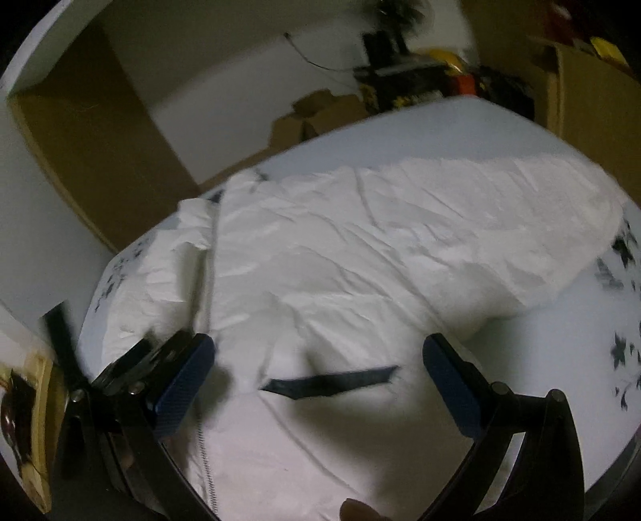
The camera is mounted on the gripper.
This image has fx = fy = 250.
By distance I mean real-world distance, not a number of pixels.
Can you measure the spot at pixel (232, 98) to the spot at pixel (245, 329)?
Approximately 70.5 inches.
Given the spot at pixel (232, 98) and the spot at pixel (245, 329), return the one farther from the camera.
The spot at pixel (232, 98) is further away.
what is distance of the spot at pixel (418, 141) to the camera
It's about 15.9 inches away.
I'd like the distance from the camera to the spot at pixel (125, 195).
Close to 37.4 inches.
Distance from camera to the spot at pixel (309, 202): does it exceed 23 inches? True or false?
false
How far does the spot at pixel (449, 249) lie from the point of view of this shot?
Maybe 8.6 inches.
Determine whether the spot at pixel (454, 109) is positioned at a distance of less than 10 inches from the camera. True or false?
false
